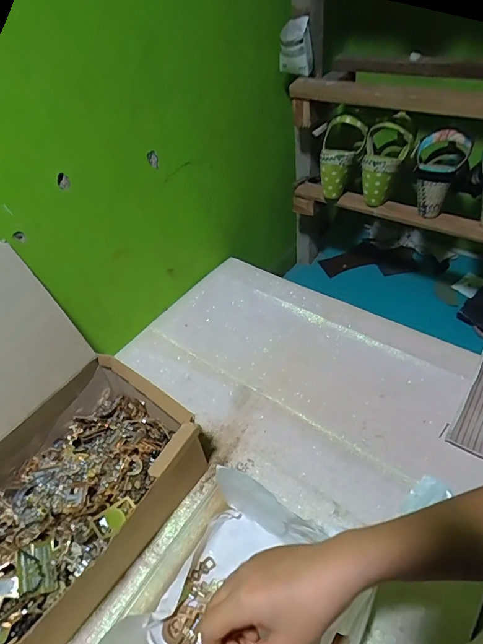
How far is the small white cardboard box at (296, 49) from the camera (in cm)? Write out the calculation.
Opposite edges: (297, 17), (297, 76)
True span ≈ 10.8 cm
Span in the image = 76 - 17 = 59 px
Focal length ≈ 400 px
Depth = focal length × true span / span in the image = 400 × 10.8 / 59 = 73.2 cm
